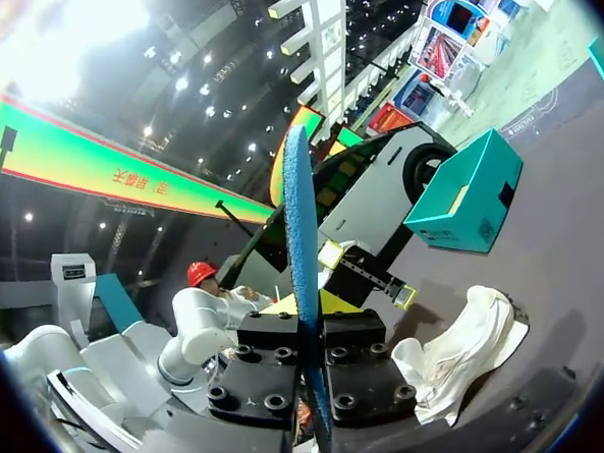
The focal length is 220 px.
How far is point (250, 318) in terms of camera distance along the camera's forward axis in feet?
0.292

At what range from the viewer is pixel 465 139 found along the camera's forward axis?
107.35 inches

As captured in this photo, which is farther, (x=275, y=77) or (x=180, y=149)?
(x=275, y=77)

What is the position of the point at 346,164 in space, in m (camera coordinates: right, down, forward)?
(0.597, -0.830, 2.768)

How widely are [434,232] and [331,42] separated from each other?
7.836 m

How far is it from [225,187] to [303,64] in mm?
4995

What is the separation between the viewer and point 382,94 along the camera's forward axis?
20.959 feet

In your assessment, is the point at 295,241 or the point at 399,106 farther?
the point at 399,106

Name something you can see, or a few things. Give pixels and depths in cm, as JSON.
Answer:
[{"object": "insole", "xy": [298, 242], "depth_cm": 8.2}, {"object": "shoe", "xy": [471, 344], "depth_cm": 17.0}]

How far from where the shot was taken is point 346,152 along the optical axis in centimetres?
270.8

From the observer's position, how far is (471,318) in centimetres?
19.8

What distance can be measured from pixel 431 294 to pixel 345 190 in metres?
2.382

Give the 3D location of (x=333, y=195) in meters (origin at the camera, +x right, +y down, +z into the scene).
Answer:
(0.414, -0.402, 2.808)

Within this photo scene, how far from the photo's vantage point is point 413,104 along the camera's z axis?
18.121ft

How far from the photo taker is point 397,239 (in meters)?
2.593

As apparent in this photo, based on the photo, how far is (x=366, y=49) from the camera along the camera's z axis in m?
5.921

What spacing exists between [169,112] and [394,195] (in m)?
5.674

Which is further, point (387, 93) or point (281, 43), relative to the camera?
point (387, 93)
